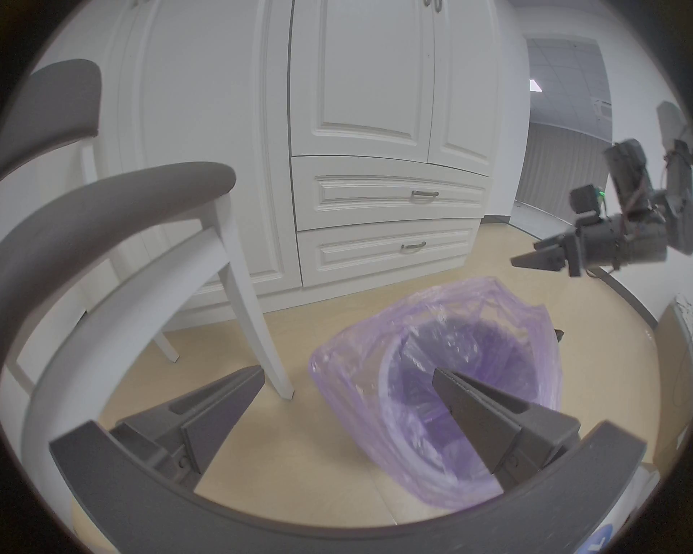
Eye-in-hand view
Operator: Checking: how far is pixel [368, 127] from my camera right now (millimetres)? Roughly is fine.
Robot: Roughly 384 millimeters.
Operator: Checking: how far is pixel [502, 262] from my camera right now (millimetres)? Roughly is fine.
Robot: Roughly 935 millimeters.
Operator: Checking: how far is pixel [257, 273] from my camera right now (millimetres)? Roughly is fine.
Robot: Roughly 495 millimeters.
